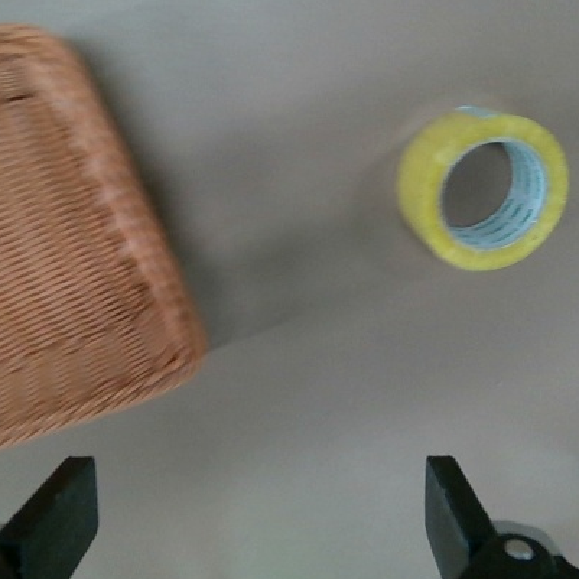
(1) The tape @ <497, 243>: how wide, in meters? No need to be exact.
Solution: 0.12
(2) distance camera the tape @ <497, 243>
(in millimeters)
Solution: 411
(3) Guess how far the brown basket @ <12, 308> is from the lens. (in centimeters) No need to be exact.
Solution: 40
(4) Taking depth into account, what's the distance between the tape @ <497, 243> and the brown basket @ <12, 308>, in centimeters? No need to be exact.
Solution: 35
